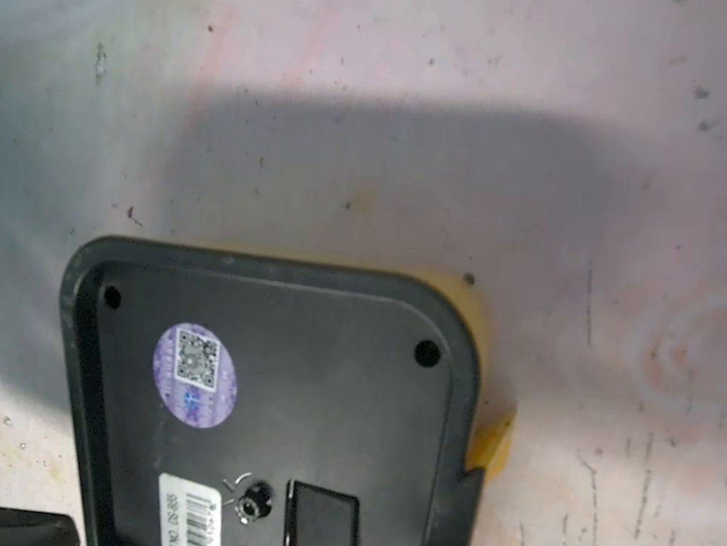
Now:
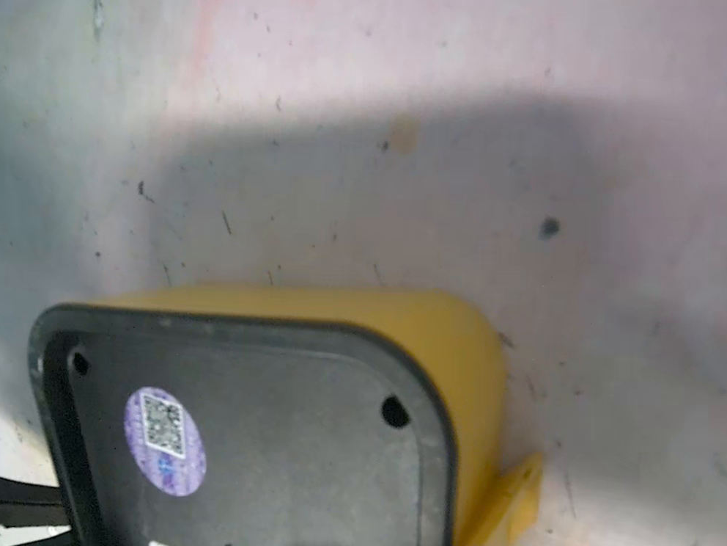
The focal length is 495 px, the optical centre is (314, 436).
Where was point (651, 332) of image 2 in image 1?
[536, 360]
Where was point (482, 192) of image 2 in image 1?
[420, 249]
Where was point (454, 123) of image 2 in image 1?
[401, 196]
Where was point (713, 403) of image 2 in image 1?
[576, 413]
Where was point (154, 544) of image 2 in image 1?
moved
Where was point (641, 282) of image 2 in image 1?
[529, 324]
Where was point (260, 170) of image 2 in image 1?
[243, 211]
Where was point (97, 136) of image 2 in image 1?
[90, 163]
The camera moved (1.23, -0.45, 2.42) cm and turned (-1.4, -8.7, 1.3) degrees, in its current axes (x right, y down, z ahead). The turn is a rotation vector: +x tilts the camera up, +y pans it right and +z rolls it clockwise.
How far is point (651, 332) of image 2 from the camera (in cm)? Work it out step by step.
Same point in image 1: (536, 360)
Lens distortion: small
With the camera's turn undone = (536, 360) rotated by (1.4, 8.7, -1.3) degrees = (633, 334)
Disparity in x = 633 − 651 = -18 px
Pixels from centre = 633 − 314 = 319 px
Depth = (focal length × move right − pixels from centre × move ahead) / disparity = (495 × 1.23 − 319 × 2.42) / (-18) = (608.85 − 771.98) / (-18) = -163.13 / (-18) = 9.1 cm
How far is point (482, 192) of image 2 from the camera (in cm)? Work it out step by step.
Same point in image 1: (420, 249)
Lens distortion: small, but non-square pixels can throw off triangulation
Depth by eye ≈ 9.3 cm
